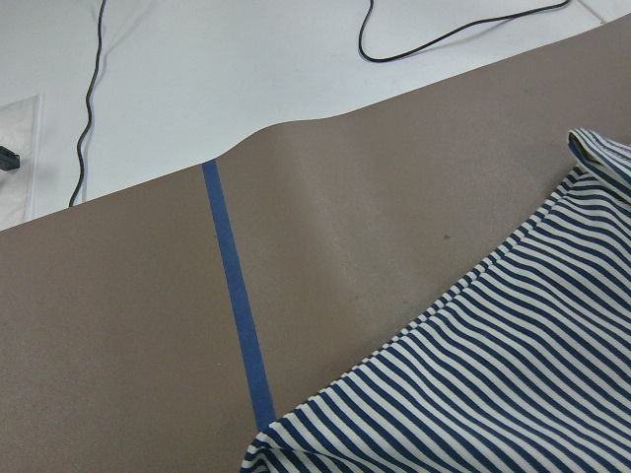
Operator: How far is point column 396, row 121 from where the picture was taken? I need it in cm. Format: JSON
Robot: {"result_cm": 30.6}
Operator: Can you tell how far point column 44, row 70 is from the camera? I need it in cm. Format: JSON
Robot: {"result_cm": 59.0}
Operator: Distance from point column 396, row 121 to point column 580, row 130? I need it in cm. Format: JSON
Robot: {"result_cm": 11.0}
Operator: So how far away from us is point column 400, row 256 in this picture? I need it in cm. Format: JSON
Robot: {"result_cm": 25.4}
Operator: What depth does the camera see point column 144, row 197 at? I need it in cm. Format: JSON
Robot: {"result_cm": 30.7}
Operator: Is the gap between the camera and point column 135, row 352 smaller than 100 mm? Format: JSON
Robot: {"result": false}
